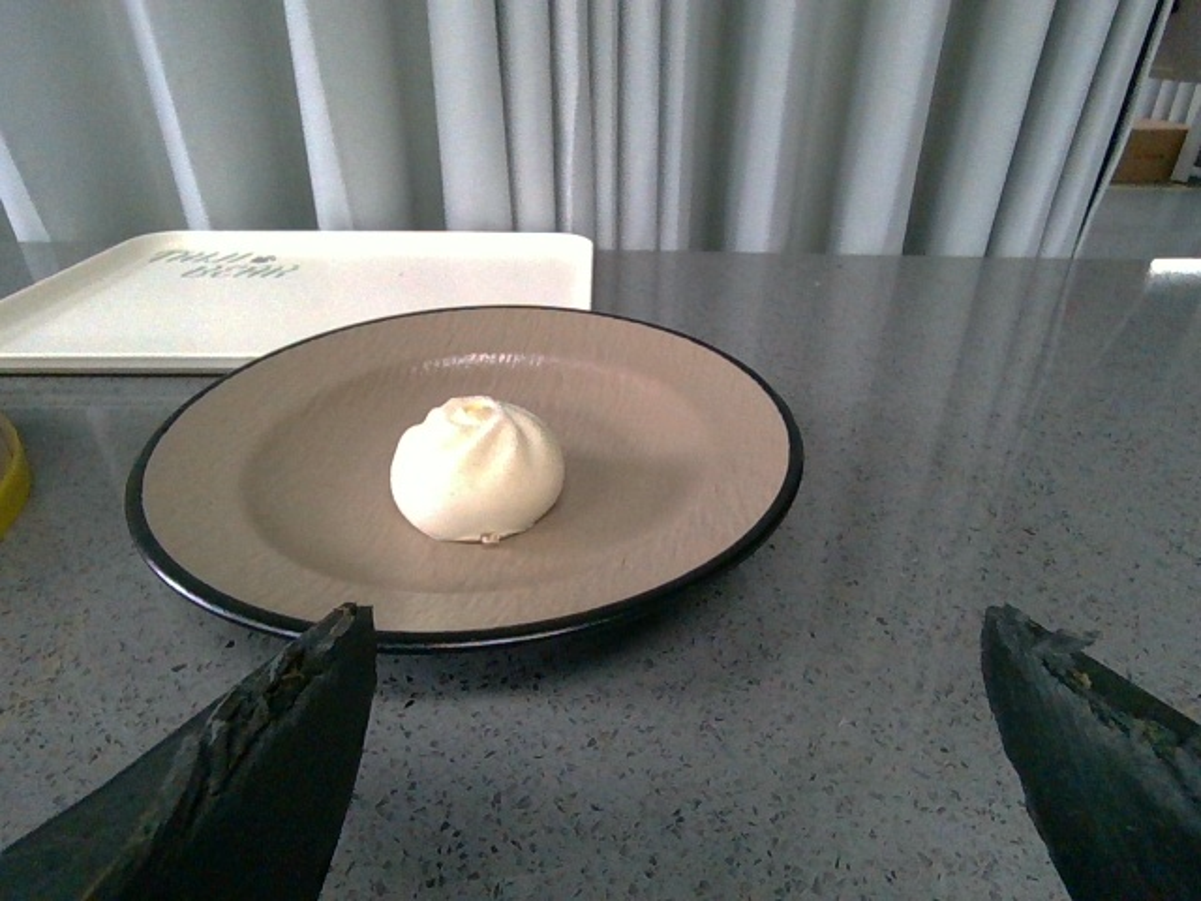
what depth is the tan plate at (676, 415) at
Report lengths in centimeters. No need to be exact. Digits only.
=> 30
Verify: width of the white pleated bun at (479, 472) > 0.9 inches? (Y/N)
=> Y
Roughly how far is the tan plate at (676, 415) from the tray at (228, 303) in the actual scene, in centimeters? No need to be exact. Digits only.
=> 38
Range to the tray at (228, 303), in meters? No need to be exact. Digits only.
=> 0.52
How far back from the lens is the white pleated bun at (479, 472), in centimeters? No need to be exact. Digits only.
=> 24
